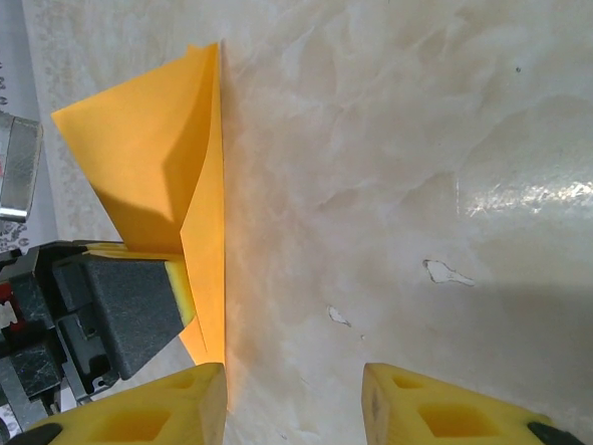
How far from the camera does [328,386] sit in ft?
0.553

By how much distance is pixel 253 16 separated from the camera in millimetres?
179

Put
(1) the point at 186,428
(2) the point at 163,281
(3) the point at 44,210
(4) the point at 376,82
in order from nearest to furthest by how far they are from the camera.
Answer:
(1) the point at 186,428, (4) the point at 376,82, (2) the point at 163,281, (3) the point at 44,210

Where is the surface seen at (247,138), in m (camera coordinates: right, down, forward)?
(-0.024, -0.041, 0.194)

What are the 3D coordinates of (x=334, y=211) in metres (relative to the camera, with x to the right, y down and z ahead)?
(0.015, -0.004, 0.155)

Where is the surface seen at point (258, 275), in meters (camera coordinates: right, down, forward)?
(-0.019, 0.027, 0.200)

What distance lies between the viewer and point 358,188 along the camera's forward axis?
144mm

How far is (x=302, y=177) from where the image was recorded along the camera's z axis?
167mm

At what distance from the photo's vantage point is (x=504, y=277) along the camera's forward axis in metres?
0.108

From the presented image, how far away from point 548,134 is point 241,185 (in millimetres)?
138

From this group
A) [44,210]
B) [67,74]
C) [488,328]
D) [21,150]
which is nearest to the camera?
[488,328]

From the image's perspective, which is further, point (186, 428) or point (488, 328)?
point (488, 328)

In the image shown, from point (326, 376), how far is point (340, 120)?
0.350ft

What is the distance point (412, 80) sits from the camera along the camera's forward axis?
0.404 ft

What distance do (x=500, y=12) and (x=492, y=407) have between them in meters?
0.094

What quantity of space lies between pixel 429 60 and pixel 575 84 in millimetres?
40

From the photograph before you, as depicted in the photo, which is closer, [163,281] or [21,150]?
[21,150]

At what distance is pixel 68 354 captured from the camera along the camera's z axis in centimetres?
16.4

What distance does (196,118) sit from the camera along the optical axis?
0.204 meters

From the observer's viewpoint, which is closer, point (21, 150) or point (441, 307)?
point (441, 307)

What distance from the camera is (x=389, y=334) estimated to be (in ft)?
0.461

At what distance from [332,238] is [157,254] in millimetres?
93

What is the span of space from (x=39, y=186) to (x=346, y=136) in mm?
694
